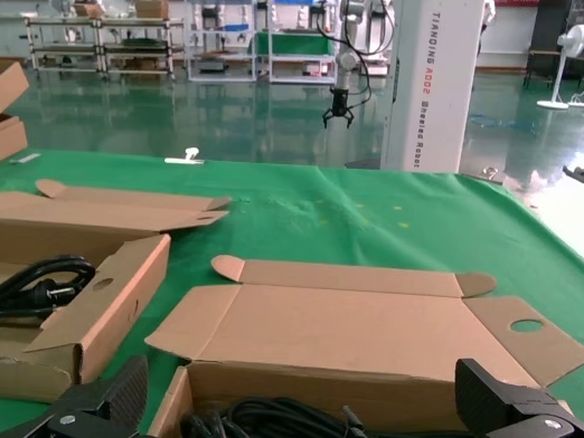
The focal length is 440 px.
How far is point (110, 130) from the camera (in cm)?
358.1
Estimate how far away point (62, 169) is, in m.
0.775
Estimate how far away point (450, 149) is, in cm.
155.9
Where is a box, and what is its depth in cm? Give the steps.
Pixel: (326, 335)
Edges: (162, 350), (562, 332)
Apparent span = √((562 − 162)² + (350 − 332)²) = 400 px
Real span ≈ 33.0 cm
Distance from the camera = focal length × real span / apparent span = 440 × 33.0 / 400 = 36.3 cm
